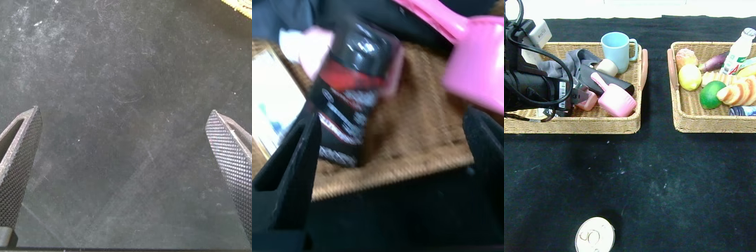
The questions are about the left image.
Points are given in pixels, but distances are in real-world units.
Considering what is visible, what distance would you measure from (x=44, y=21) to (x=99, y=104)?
12.9 cm

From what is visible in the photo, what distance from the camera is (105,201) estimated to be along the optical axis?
0.877 feet

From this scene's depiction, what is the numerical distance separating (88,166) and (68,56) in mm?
136

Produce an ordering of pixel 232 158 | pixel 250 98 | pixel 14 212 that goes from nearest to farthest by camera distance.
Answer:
pixel 14 212 → pixel 232 158 → pixel 250 98

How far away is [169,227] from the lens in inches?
10.21

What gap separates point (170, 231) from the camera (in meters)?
0.26

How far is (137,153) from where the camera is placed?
0.870 feet

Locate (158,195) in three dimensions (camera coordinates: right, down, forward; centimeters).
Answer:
(3.7, 7.8, 26.1)

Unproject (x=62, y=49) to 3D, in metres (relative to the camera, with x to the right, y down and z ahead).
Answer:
(-0.079, -0.095, 0.278)

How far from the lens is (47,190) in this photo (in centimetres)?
27.5

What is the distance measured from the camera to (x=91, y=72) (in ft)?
0.90

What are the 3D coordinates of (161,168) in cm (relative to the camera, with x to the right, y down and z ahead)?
(4.0, 4.8, 26.2)

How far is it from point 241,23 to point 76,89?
0.20 m

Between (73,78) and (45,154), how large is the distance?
3.95 inches

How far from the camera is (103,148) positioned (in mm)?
269

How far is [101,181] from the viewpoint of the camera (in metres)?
0.27

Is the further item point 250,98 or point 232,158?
point 250,98

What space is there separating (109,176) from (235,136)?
0.18m

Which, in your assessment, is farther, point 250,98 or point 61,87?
point 61,87

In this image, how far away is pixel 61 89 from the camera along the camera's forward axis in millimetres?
277

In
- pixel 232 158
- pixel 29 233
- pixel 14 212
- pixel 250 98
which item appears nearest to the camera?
pixel 14 212

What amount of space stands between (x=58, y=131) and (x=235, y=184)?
0.710 ft

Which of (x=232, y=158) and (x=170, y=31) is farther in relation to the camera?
(x=170, y=31)
